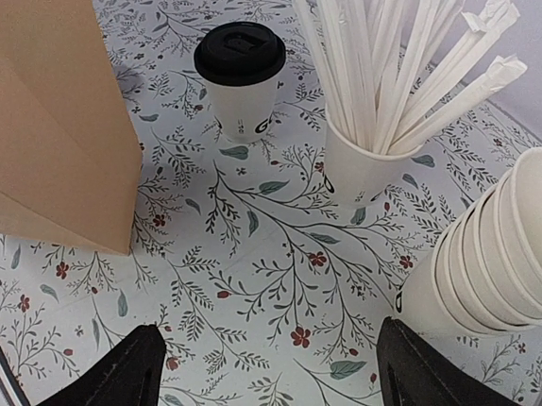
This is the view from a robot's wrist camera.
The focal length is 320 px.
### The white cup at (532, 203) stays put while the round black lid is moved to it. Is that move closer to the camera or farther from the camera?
Closer

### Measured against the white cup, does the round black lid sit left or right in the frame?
Left

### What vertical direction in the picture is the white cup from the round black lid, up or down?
Down

